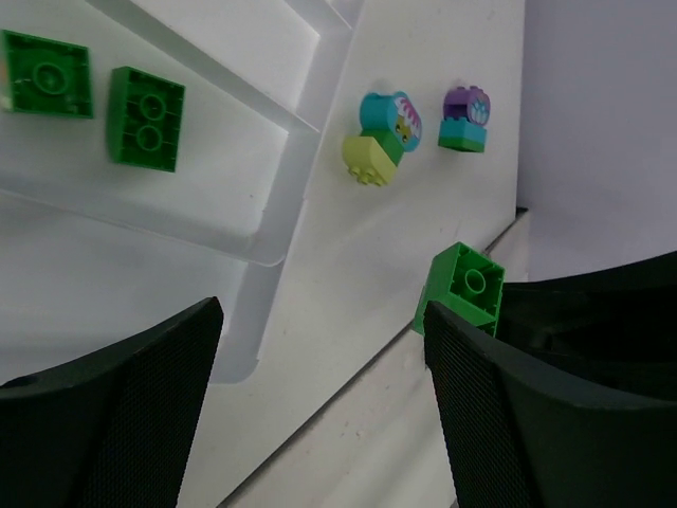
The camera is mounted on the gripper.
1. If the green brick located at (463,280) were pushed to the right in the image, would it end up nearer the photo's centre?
No
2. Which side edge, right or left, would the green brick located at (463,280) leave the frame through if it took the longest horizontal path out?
Left
